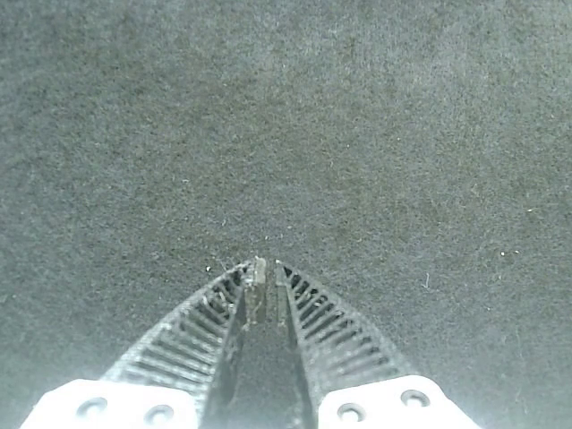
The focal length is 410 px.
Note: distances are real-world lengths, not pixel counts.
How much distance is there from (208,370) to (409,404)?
0.041 m

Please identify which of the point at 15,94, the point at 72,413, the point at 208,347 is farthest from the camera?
the point at 15,94

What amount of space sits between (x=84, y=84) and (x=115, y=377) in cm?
14.2

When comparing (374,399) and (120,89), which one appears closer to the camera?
(374,399)

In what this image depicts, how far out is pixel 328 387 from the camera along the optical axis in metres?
0.086

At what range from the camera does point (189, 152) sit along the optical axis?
0.587 ft

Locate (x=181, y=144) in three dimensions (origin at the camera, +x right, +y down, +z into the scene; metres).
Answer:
(-0.046, -0.031, 0.179)

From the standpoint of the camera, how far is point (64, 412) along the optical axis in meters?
0.073

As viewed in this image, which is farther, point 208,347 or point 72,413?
point 208,347

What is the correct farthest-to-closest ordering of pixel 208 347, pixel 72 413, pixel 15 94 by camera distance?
pixel 15 94, pixel 208 347, pixel 72 413

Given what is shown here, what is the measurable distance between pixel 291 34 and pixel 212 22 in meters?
0.035

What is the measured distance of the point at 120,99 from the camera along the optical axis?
18.1cm

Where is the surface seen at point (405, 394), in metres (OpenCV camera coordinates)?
(0.023, 0.035, 0.079)

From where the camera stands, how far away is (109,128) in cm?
17.9

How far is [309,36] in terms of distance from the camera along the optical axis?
18.2 centimetres

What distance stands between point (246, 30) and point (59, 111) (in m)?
0.090

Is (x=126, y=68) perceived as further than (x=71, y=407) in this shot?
Yes

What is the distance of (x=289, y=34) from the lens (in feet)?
0.597

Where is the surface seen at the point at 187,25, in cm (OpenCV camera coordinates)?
(-4.3, -8.3, 17.8)

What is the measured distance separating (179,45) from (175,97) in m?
0.022

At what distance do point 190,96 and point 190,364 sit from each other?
129mm

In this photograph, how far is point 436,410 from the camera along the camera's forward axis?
77mm

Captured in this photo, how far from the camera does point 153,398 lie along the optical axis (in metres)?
0.075
